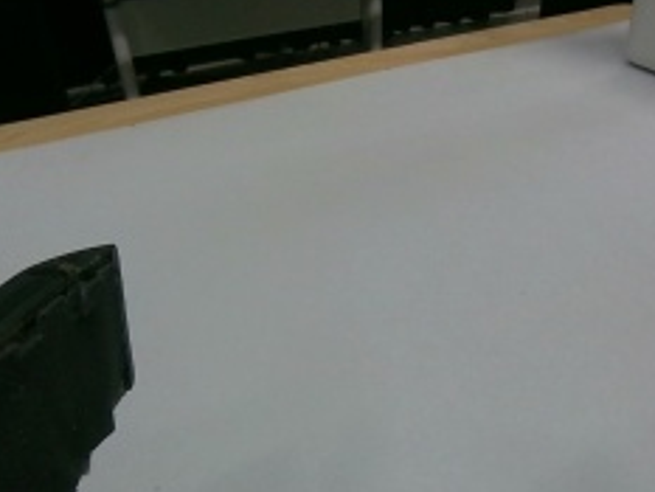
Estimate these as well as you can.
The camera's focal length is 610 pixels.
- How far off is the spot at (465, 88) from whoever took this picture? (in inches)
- 17.8 in
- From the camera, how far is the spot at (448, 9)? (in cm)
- 249.8 cm
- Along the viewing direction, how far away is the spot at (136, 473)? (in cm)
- 19.9 cm
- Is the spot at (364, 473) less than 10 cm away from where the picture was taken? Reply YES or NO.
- NO
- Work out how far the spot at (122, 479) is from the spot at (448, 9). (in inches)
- 102.0 in
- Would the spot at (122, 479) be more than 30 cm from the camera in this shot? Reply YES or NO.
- NO
